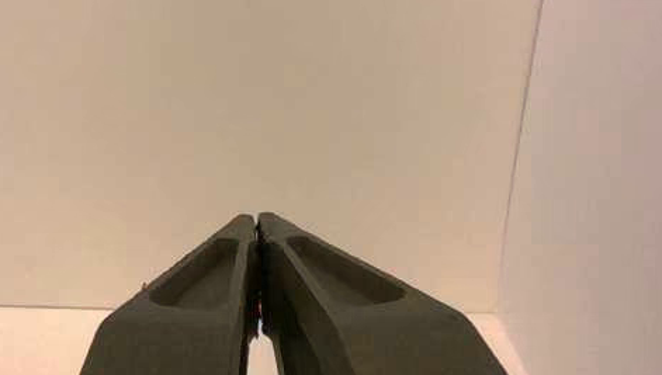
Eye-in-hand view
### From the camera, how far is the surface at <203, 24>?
51.2 cm.

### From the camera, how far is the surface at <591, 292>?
53.7 cm.

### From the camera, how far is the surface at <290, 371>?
11.6 cm.

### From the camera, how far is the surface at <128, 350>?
7.5 cm.

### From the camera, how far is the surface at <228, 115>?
55.4 cm.

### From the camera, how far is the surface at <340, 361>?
8.0 cm.

